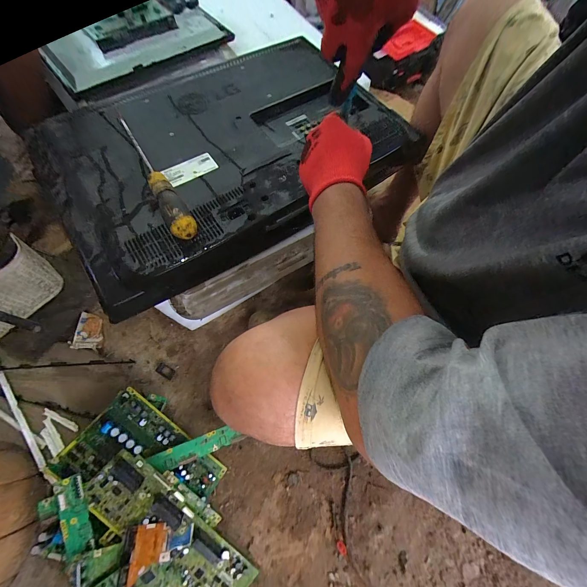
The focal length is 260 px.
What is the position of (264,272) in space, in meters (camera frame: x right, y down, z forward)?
(-0.049, -0.036, 0.446)

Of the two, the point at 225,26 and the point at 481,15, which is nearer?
the point at 481,15

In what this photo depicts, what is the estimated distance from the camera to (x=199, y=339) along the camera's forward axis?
705 mm

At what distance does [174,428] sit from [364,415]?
578 mm

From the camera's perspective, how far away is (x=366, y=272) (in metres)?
0.21

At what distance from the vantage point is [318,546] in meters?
0.57

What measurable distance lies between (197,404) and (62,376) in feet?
1.06

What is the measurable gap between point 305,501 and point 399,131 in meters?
0.81

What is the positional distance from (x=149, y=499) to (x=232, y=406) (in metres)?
0.47

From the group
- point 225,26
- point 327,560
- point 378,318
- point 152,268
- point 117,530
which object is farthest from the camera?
point 225,26

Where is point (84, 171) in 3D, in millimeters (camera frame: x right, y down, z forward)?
(-325, -190, 409)

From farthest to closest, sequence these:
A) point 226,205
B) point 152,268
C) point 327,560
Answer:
1. point 327,560
2. point 226,205
3. point 152,268

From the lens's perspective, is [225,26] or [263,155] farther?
[225,26]

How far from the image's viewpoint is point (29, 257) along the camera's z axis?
0.63m

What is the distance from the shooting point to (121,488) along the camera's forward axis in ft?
1.64

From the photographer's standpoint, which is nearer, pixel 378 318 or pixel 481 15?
pixel 378 318

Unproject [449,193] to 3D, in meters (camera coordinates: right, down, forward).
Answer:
(0.174, -0.111, 0.293)

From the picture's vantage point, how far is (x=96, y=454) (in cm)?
53.2

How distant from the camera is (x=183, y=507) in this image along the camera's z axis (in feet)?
1.70

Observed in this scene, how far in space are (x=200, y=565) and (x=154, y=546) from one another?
110mm

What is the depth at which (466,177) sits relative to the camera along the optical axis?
0.28m

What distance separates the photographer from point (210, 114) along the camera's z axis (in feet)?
1.48

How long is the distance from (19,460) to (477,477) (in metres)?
0.82
